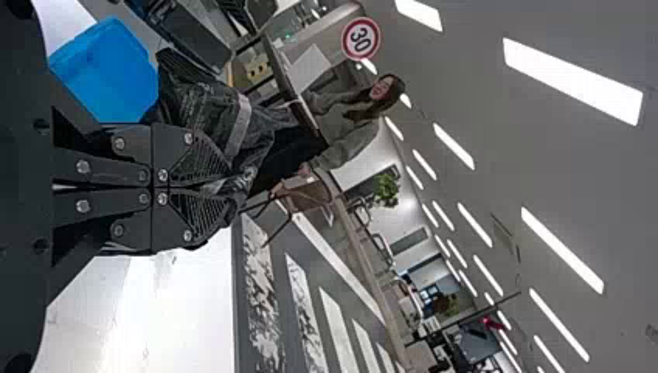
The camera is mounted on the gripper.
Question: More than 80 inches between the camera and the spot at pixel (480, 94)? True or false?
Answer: True

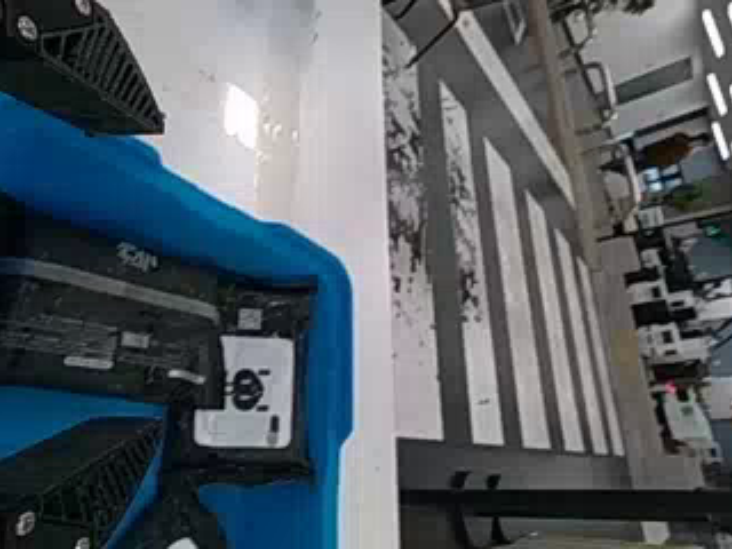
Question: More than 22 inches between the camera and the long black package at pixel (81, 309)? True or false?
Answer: False

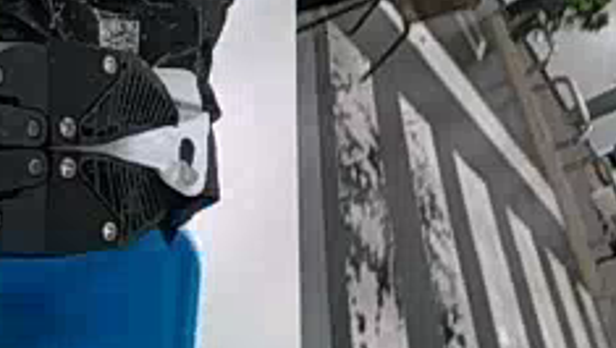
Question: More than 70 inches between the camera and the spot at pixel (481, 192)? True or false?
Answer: True

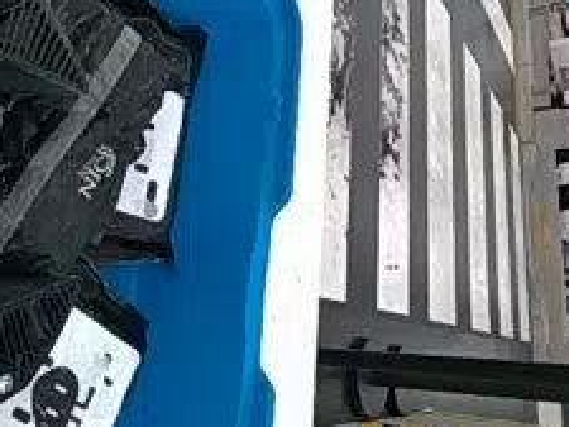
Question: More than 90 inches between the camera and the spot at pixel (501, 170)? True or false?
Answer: True

